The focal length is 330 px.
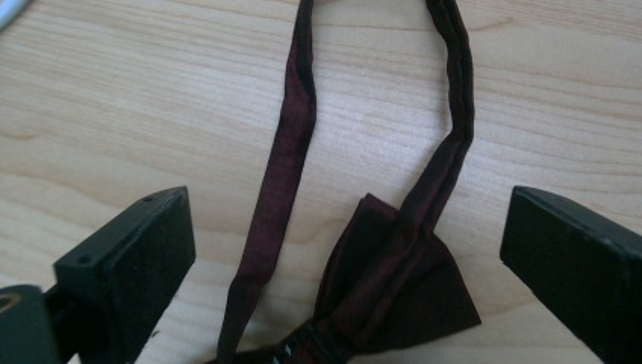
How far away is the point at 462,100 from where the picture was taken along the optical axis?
13.3 centimetres

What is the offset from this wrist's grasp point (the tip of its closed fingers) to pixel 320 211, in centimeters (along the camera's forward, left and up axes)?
(2.2, 0.9, -0.6)

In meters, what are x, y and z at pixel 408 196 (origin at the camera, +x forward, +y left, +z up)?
(0.132, -0.035, -0.006)

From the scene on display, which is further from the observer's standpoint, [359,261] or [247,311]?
[247,311]

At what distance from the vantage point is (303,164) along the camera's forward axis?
0.14 metres

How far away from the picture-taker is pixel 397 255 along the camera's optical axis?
4.20 inches

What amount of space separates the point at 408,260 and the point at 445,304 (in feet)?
0.10

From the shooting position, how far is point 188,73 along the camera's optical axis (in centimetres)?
13.9

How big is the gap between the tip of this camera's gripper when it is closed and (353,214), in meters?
0.01

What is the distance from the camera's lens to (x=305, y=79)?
13.4 centimetres

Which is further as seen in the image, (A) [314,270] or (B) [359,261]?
(A) [314,270]

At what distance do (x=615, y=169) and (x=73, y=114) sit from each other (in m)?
0.23

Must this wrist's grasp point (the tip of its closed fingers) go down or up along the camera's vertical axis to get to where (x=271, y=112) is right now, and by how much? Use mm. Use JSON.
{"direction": "up", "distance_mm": 35}

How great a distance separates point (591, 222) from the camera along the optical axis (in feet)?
0.23

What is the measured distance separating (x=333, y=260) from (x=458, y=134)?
71 millimetres

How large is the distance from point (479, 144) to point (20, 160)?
19.4 centimetres

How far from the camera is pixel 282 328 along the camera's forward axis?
133 mm

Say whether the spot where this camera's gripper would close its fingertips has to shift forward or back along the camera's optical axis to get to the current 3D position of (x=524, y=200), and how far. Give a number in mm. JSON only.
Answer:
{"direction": "back", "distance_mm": 29}

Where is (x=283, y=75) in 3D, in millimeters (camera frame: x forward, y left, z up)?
(137, 15, 44)

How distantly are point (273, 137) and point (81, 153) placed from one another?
0.274 ft

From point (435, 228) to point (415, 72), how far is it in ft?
0.21

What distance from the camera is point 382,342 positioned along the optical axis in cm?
11.1

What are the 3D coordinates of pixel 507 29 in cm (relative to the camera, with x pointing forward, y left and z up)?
(13.3, -7.7, 6.2)

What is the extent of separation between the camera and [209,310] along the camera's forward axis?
0.14m
